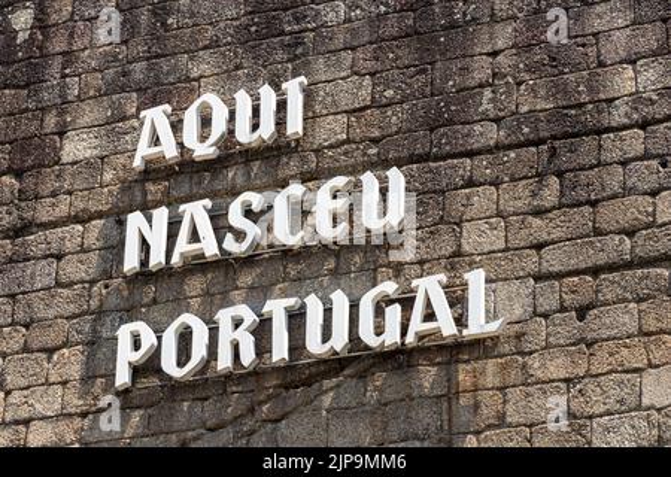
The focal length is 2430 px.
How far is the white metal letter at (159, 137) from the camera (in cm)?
1335.2
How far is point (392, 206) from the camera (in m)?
12.602
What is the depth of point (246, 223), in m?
12.891
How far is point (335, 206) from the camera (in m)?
12.711
